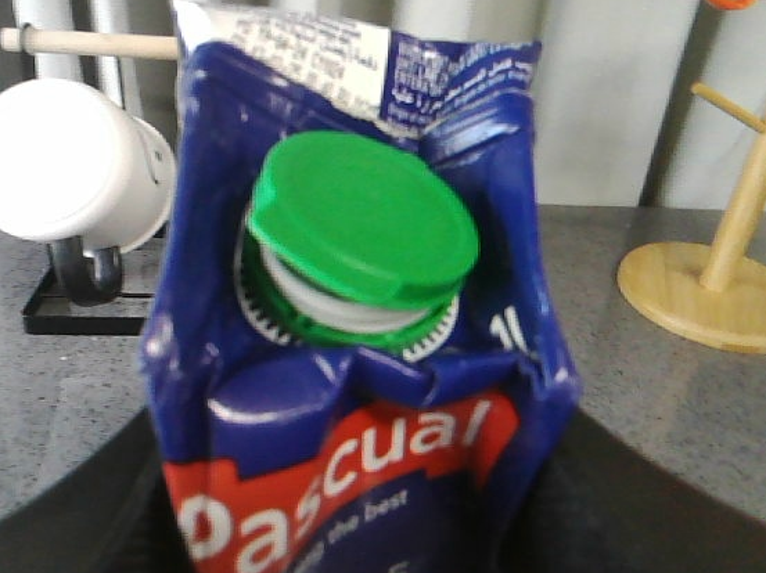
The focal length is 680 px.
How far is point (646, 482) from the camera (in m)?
0.08
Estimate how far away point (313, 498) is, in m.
0.08
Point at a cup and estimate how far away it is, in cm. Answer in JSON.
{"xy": [65, 170], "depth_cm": 34.5}
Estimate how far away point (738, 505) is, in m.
0.35
